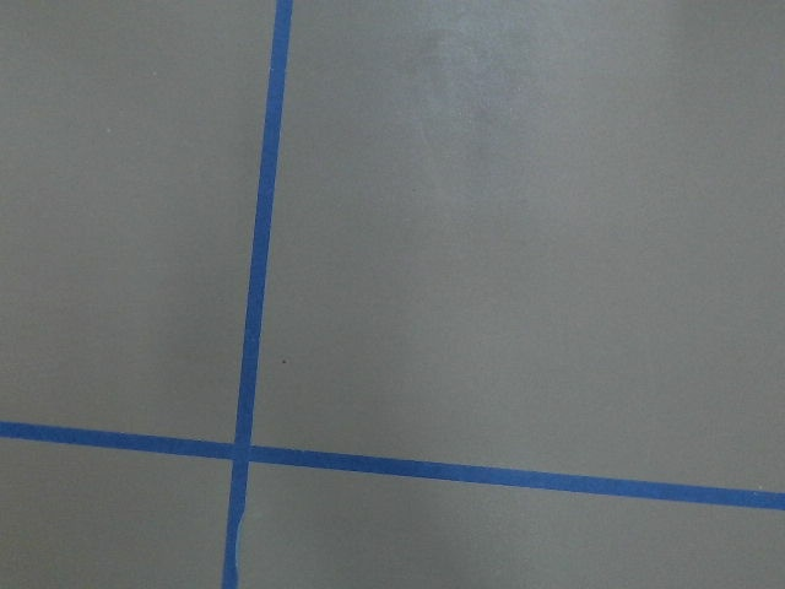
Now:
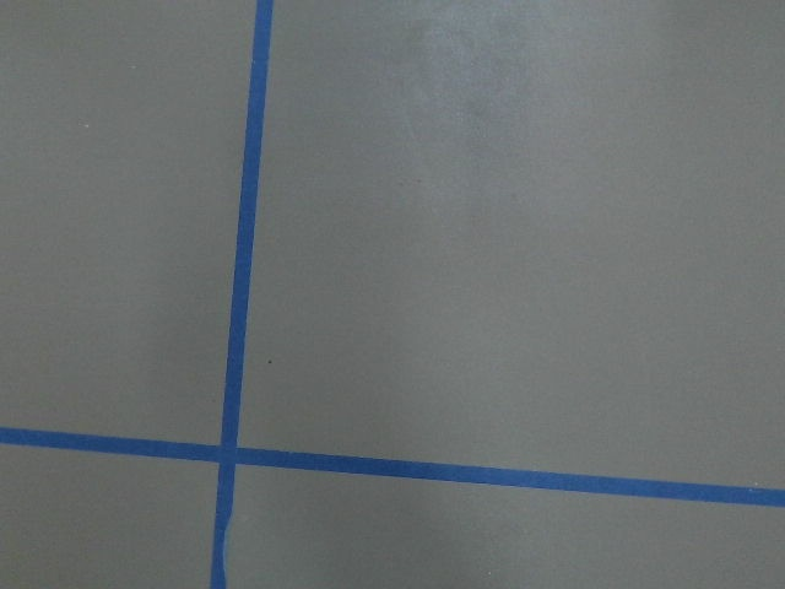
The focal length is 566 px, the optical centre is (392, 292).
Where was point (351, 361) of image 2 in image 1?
[363, 362]
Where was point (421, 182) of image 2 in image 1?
[434, 187]
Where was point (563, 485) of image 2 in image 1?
[570, 486]
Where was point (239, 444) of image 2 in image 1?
[253, 443]
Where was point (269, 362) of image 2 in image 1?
[283, 362]
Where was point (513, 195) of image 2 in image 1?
[523, 201]
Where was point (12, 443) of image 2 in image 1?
[30, 439]
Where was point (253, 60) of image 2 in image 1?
[271, 68]
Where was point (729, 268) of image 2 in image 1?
[734, 274]
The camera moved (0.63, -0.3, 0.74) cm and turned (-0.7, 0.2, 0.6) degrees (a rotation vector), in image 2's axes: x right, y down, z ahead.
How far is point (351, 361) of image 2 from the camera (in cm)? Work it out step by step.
Same point in image 1: (363, 362)
Lens distortion: small
With the camera's turn undone = (363, 362) rotated by (0.7, -0.2, -0.6) degrees = (362, 355)
Parallax in x = 362 - 351 = 11 px
Pixels from centre = 362 - 392 = -30 px
Depth = (focal length * move right - pixels from centre * move ahead) / parallax = (566 * 0.63 - (-30) * 0.74) / 11 = (356.58 - (-22.2)) / 11 = 378.78 / 11 = 34.4 cm
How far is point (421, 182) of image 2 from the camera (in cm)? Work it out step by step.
Same point in image 1: (434, 187)
Lens distortion: small
With the camera's turn undone = (434, 187) rotated by (0.7, -0.2, -0.6) degrees = (431, 179)
Parallax in x = 431 - 421 = 10 px
Pixels from centre = 431 - 392 = 39 px
Depth = (focal length * move right - pixels from centre * move ahead) / parallax = (566 * 0.63 - 39 * 0.74) / 10 = (356.58 - 28.86) / 10 = 327.72 / 10 = 32.8 cm
